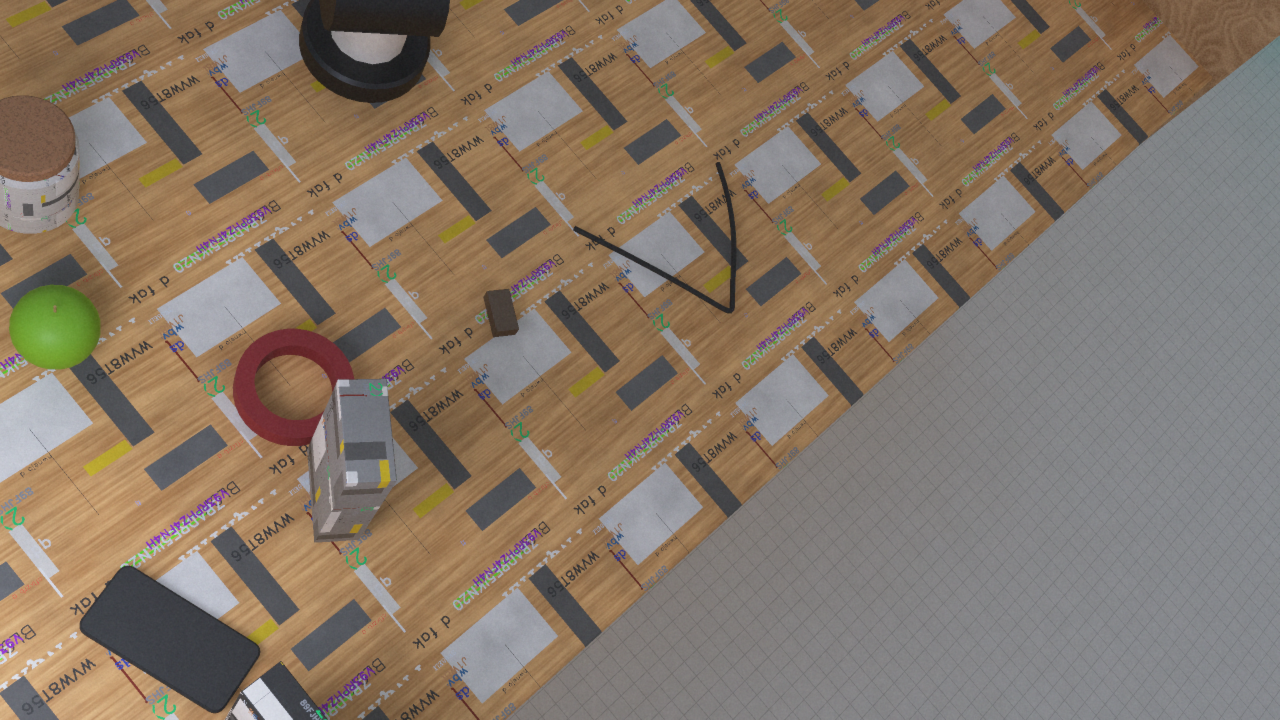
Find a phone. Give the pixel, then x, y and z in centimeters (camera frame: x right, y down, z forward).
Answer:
[170, 639], at (-40.8, 24.3, 124.3)

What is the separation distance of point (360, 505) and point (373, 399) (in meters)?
0.100

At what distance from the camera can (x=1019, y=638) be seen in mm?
2440

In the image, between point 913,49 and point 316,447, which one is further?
point 913,49

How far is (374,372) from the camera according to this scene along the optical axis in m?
1.410

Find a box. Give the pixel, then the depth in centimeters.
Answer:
(351, 460), 117.3 centimeters

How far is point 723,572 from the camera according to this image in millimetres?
2295

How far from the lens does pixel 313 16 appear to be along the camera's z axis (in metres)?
1.499

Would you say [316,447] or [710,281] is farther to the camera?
[710,281]

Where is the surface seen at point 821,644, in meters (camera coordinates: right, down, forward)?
(0.293, 0.459, 2.307)

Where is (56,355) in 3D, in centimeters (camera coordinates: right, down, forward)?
(-51.3, -0.4, 125.7)

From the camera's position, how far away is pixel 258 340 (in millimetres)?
1356

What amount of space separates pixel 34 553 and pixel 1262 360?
2.433 metres

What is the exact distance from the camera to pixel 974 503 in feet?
8.245

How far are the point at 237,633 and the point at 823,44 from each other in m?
1.005

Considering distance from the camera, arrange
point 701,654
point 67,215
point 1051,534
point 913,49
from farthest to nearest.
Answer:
point 1051,534, point 701,654, point 913,49, point 67,215

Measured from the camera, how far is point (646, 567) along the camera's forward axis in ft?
4.697

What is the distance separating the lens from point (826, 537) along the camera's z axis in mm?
2384

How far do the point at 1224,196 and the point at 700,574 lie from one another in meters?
1.531
